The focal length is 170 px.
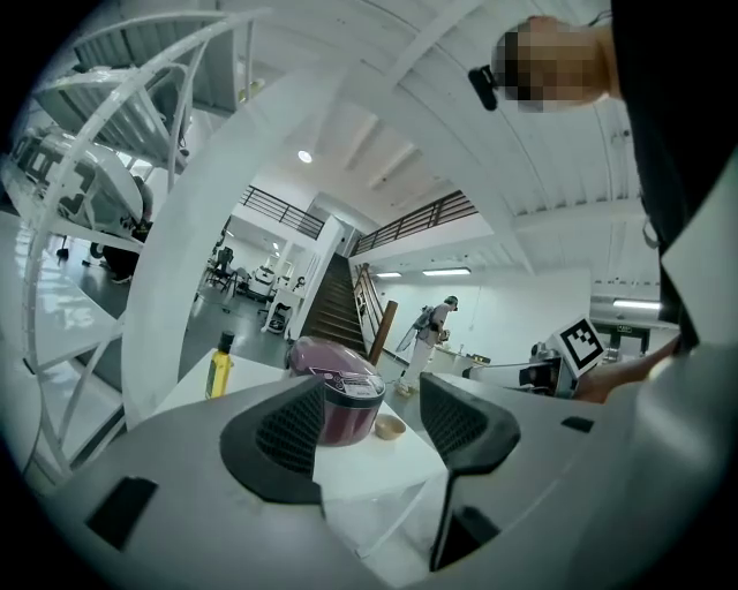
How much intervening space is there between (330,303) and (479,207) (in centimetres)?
343.4

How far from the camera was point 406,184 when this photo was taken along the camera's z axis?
6.23 meters

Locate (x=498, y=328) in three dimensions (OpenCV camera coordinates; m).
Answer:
(2.182, 0.638, 2.606)

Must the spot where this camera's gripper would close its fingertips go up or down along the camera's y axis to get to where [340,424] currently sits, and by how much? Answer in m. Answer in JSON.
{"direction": "down", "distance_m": 0.241}

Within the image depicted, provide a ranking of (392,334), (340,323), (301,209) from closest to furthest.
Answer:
(340,323), (392,334), (301,209)

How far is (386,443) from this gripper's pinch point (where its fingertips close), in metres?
0.56

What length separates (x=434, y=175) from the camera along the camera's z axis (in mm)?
5304

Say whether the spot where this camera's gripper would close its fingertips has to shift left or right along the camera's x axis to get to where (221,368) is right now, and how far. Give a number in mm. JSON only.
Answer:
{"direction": "left", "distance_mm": 375}

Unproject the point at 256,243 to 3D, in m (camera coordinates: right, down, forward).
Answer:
(-4.527, -1.899, 5.893)

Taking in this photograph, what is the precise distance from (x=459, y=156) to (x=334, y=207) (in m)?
6.87

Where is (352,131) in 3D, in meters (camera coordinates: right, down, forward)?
(-0.707, -5.471, 4.636)

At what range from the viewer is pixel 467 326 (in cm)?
313.5

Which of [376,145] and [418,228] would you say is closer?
[418,228]

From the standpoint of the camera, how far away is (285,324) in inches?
116.69

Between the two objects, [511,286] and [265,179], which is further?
[265,179]

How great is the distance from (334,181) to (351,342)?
21.847ft

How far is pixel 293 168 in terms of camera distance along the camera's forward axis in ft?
18.78

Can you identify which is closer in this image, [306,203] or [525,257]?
[525,257]

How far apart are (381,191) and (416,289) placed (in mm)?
5126

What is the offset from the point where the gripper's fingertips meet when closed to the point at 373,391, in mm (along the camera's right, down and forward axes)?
(-8, 184, 273)

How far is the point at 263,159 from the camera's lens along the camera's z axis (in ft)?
2.29

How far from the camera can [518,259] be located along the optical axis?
8.247 feet

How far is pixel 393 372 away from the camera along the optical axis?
310.4 centimetres

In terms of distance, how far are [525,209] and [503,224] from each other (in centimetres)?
35.6

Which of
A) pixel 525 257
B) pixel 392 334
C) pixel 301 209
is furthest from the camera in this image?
pixel 301 209

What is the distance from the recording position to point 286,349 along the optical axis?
2234mm

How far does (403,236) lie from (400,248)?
49.4 centimetres
